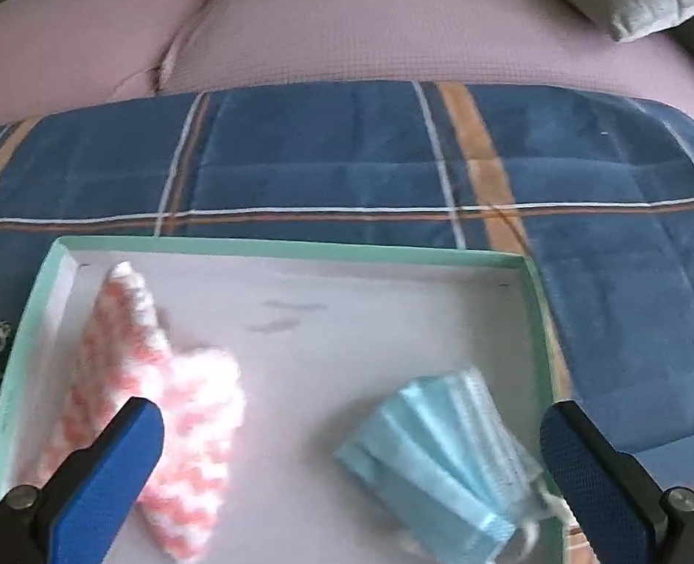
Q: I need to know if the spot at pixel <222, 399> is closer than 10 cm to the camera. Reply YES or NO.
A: NO.
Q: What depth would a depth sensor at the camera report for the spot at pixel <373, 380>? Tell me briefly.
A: 23.4 cm from the camera.
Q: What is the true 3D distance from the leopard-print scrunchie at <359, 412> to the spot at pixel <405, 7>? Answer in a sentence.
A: I can't find the leopard-print scrunchie in this picture.
